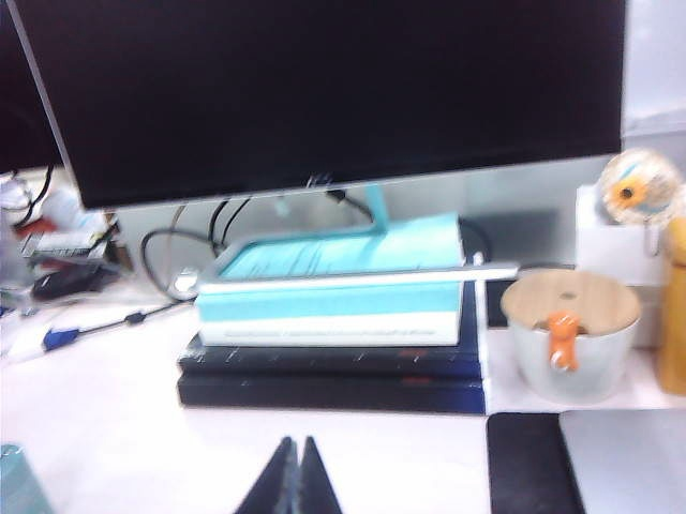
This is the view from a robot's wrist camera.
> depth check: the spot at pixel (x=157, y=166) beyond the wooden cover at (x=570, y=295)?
yes
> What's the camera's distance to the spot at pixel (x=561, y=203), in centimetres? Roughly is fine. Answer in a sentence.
The camera is separated from the spot at pixel (x=561, y=203) by 60 cm.
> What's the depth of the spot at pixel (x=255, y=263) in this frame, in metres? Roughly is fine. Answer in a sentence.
In camera coordinates, the spot at pixel (x=255, y=263) has a depth of 0.54 m.
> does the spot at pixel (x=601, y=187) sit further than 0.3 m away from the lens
yes
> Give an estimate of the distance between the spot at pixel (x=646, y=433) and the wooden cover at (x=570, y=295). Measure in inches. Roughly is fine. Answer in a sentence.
The spot at pixel (x=646, y=433) and the wooden cover at (x=570, y=295) are 5 in apart.
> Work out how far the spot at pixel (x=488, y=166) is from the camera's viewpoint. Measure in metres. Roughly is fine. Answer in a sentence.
Along the camera's viewing axis, the spot at pixel (x=488, y=166) is 0.44 m out.
